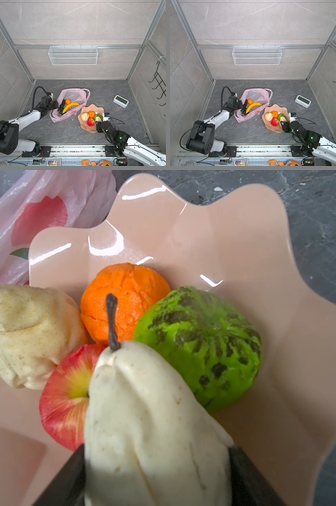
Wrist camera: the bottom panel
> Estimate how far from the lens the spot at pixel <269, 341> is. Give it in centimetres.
I'd estimate 14.0 centimetres.
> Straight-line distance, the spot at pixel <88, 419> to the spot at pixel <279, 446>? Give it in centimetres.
Roughly 9.3 centimetres.
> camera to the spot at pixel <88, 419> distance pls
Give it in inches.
That's 3.1 inches.
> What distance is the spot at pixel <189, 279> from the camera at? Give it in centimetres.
The camera is 18.7 centimetres from the spot at pixel <189, 279>.
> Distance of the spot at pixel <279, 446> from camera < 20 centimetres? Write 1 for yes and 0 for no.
1
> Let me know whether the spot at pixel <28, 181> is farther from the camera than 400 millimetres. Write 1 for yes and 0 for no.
0
